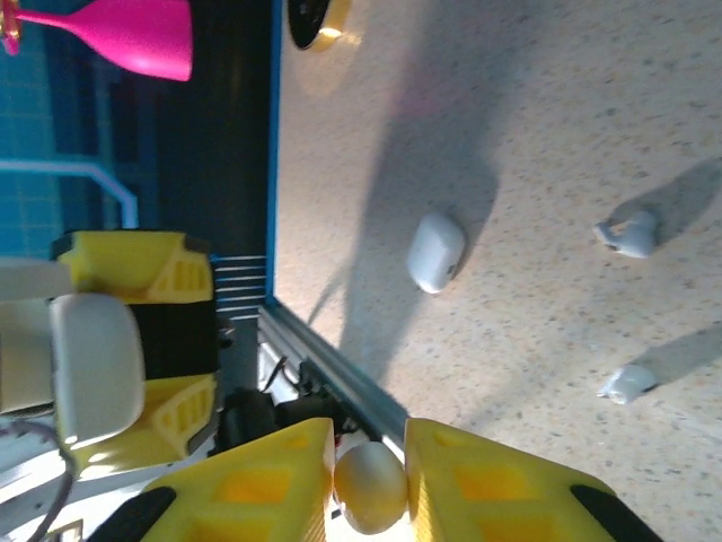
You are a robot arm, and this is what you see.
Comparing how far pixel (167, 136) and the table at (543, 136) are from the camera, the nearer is the table at (543, 136).
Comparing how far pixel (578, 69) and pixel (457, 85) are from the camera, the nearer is pixel (578, 69).
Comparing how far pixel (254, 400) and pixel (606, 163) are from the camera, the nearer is pixel (606, 163).
